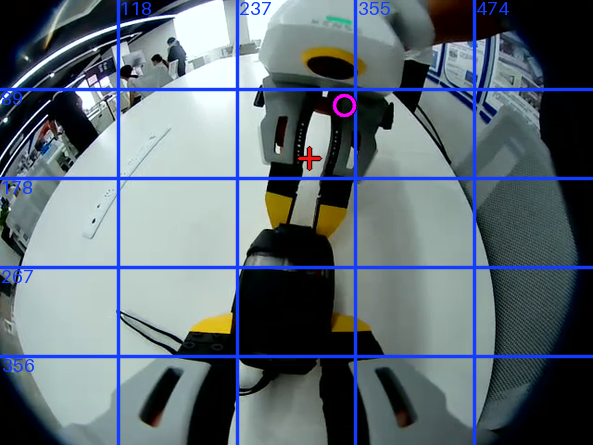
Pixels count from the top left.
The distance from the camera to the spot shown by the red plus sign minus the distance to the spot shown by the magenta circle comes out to 0.142 m.
